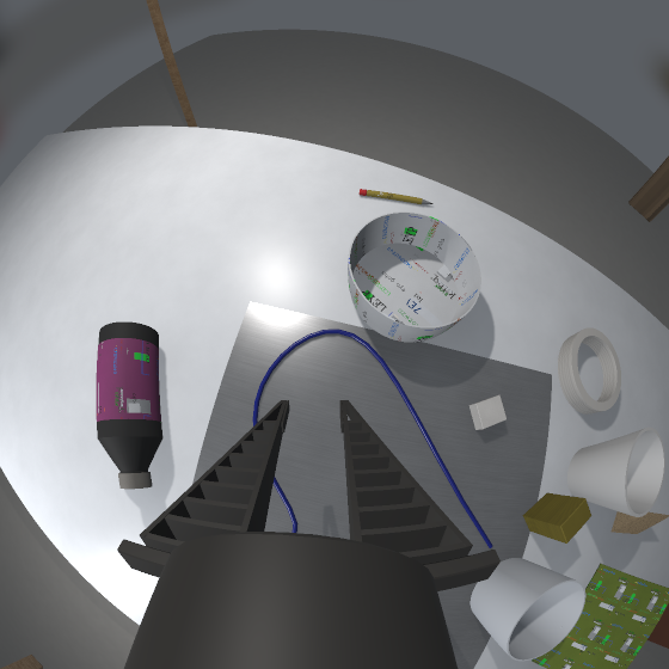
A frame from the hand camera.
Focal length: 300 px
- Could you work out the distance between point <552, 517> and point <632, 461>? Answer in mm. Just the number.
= 121
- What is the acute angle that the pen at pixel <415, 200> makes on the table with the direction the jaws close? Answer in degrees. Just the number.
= 9
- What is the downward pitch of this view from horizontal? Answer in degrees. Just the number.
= 70
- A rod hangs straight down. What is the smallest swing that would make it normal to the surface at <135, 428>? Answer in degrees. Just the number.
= 48
